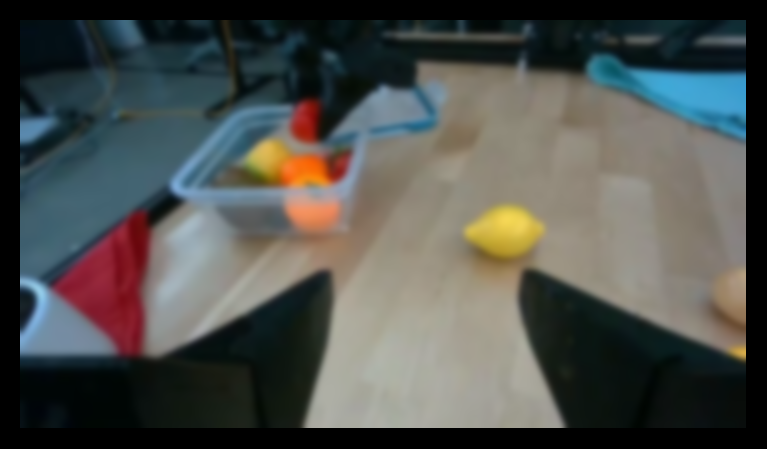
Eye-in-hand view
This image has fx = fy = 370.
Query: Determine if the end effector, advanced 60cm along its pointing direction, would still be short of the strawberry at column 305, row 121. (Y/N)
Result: N
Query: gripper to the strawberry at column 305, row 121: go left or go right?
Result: left
